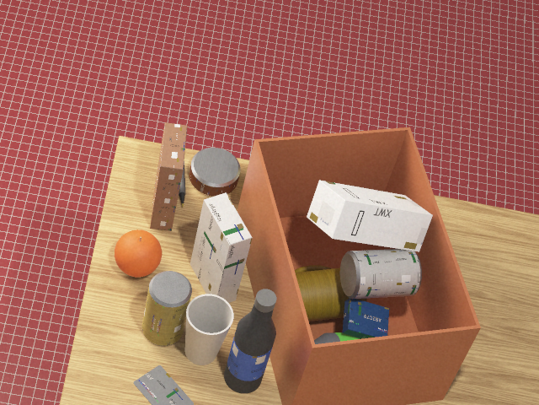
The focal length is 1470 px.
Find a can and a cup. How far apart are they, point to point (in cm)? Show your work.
Can: at (381, 273), depth ≈ 225.5 cm
Cup: at (206, 327), depth ≈ 231.7 cm
Gap across the image ≈ 28.3 cm
Depth gap = 231.7 - 225.5 = 6.2 cm
Straight-line distance = √(gap across the image² + depth gap²) = √(28.3² + 6.2²) = 29.0 cm
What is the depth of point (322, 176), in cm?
243.0
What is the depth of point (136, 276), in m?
2.362
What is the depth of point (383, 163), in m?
2.438
